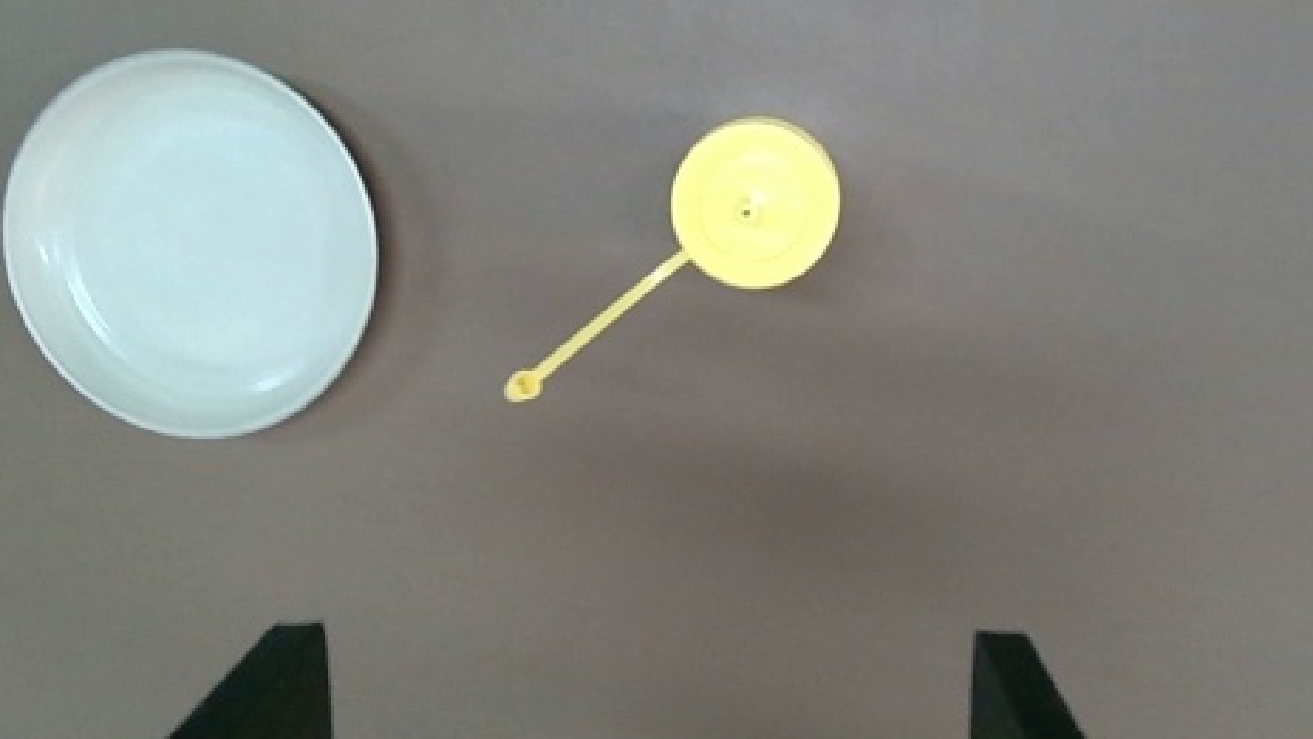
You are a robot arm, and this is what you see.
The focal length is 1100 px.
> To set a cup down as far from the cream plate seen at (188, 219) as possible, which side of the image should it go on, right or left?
right
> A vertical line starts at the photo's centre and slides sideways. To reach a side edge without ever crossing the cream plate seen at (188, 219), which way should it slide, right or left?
right
